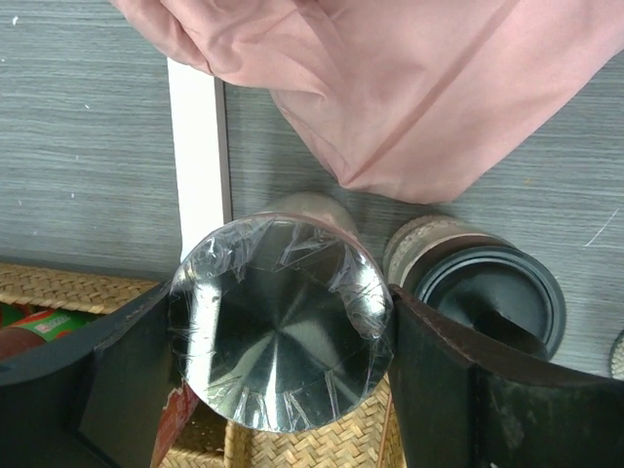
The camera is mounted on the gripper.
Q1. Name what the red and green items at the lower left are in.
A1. a woven basket

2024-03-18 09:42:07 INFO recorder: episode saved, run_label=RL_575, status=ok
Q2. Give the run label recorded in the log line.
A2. RL_575

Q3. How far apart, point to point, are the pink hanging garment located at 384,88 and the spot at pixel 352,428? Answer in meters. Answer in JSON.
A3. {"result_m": 0.228}

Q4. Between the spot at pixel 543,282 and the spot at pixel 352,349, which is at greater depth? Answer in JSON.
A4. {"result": "spot at pixel 543,282"}

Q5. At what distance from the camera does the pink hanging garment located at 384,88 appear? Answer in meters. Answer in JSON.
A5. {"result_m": 0.238}

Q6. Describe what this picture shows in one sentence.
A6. A dark gripper holds a round container with a shiny, plastic-wrapped top above a grey wood-grain surface, with a black-topped container, a woven basket and a pink cloth nearby.

